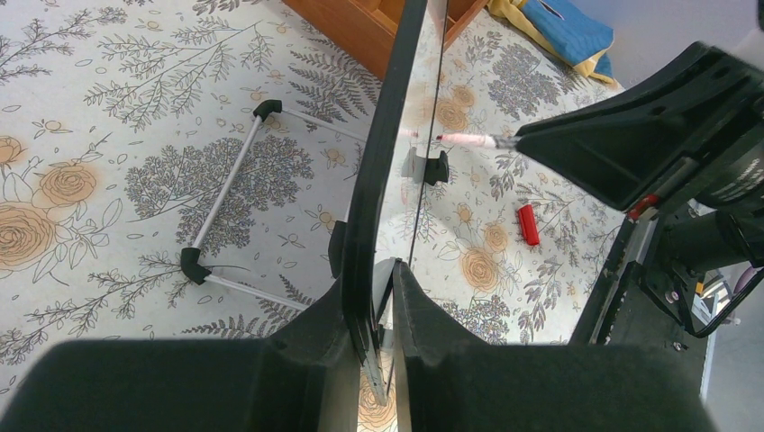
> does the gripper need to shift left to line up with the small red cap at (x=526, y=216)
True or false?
false
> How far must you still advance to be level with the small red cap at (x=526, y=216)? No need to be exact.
The small red cap at (x=526, y=216) is 17 cm ahead.
